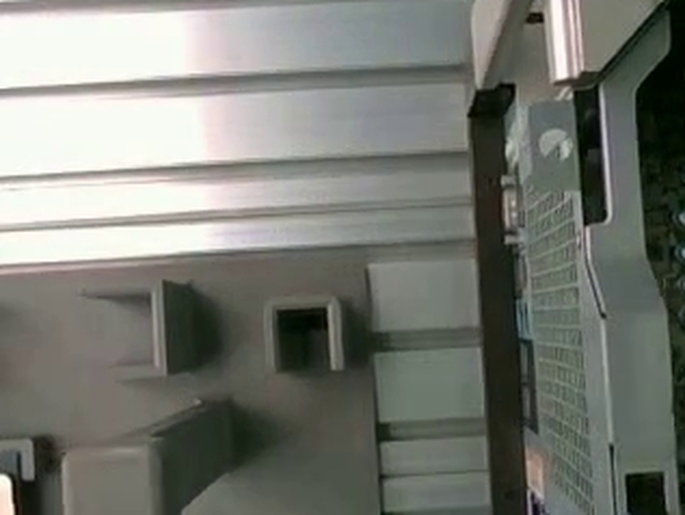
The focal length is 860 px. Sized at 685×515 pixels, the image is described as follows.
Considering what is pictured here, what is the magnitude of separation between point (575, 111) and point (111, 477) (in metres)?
0.16

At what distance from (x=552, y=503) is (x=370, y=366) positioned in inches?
4.24

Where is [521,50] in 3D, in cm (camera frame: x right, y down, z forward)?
(6.1, -6.9, 28.7)

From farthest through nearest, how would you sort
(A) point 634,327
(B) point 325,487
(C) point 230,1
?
(C) point 230,1, (B) point 325,487, (A) point 634,327

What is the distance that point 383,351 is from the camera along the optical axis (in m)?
0.38

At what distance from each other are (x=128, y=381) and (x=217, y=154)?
0.11 metres

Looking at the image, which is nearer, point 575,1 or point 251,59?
point 575,1

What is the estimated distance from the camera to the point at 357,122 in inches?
15.36

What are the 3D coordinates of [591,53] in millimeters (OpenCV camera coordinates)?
(64, -52, 218)

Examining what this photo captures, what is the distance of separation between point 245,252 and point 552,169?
0.19m

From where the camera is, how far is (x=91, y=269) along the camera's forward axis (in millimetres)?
388

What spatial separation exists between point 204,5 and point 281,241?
113mm

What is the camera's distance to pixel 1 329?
0.39 metres

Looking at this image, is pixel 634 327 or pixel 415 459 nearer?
pixel 634 327

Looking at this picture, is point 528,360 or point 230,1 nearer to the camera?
point 528,360

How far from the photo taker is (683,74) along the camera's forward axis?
13.80 inches

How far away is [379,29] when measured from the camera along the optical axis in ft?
1.29

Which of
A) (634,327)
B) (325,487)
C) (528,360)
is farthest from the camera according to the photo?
(325,487)

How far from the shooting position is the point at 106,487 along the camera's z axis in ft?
0.78

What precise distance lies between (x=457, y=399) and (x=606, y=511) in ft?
0.53

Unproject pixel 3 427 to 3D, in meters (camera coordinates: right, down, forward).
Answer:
(-0.147, 0.074, 0.383)

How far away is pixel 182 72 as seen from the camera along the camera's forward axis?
15.63 inches

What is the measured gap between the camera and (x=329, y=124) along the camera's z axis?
39.1cm
